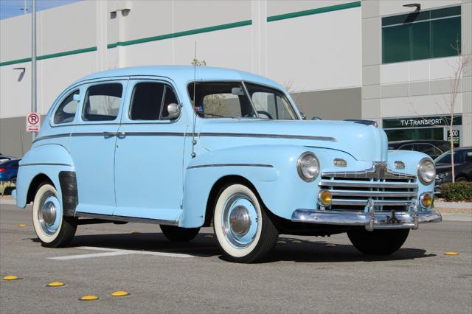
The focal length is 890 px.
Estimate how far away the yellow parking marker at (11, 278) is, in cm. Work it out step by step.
Opposite edges: (2, 277), (19, 277)
Physical size across the line of sight ~ 14.9 cm
Size in the image = 19 - 2 = 17 px
Distance from the camera = focal length * physical size / size in the image = 890 * 14.9 / 17 = 780.1 cm
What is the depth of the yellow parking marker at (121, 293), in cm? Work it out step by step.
Opposite edges: (111, 294), (129, 293)
Physical size across the line of sight ~ 14.2 cm
Size in the image = sqrt((129 - 111)**2 + (294 - 293)**2) = 18 px
Distance from the camera = focal length * physical size / size in the image = 890 * 14.2 / 18 = 702.1 cm
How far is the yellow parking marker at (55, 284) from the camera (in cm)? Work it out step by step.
Opposite edges: (46, 284), (64, 284)
Physical size across the line of sight ~ 15.2 cm
Size in the image = 64 - 46 = 18 px
Distance from the camera = focal length * physical size / size in the image = 890 * 15.2 / 18 = 751.6 cm
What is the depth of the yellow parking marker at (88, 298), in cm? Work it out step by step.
Opposite edges: (79, 298), (98, 297)
Physical size across the line of sight ~ 14.4 cm
Size in the image = sqrt((98 - 79)**2 + (298 - 297)**2) = 19 px
Distance from the camera = focal length * physical size / size in the image = 890 * 14.4 / 19 = 674.5 cm
